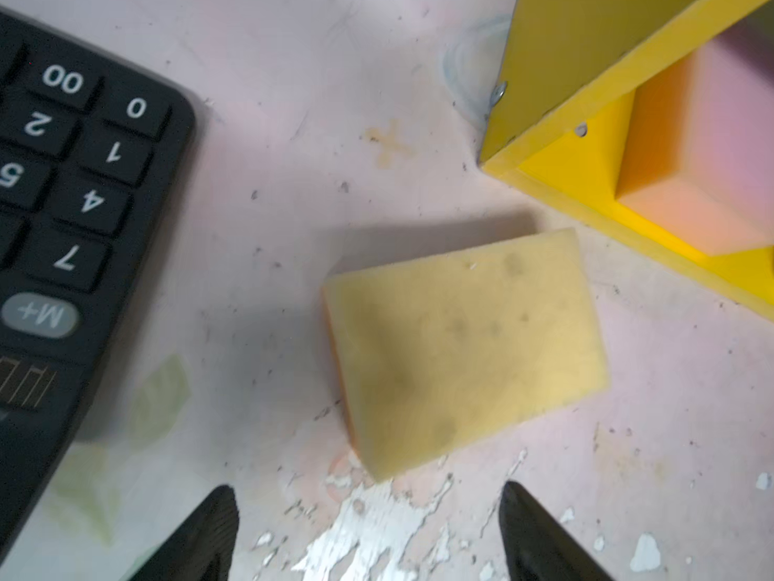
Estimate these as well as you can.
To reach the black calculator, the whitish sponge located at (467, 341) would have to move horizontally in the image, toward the left.
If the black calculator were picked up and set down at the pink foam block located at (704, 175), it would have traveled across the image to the right.
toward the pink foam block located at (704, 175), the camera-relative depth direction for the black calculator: farther
